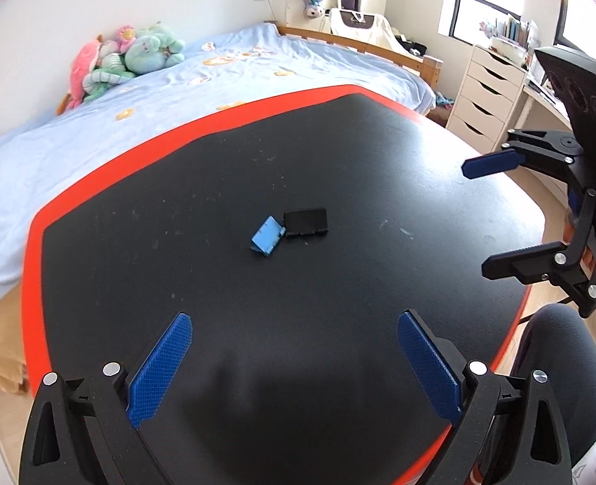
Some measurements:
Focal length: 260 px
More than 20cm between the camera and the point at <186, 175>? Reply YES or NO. YES
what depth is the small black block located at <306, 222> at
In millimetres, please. ~237mm
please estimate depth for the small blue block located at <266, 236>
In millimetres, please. ~226mm
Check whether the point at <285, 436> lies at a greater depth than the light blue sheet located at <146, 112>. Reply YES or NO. NO
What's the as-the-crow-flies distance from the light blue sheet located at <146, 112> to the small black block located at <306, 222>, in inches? ~24.6in
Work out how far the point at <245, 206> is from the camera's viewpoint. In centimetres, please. ~26.0cm
